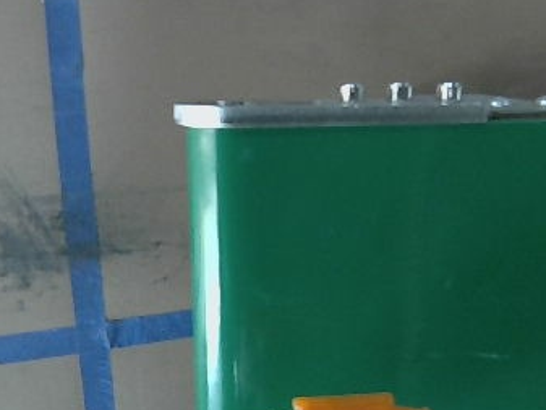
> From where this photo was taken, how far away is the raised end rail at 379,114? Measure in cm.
Approximately 19.8 cm.
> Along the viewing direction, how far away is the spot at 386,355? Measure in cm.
Approximately 21.2 cm.
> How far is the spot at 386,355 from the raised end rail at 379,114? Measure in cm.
Approximately 6.9 cm.
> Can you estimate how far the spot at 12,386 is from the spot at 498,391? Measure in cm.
Approximately 16.3 cm.
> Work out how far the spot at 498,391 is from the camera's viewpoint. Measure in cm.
Approximately 22.2 cm.
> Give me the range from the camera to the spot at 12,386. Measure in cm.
Approximately 26.4 cm.
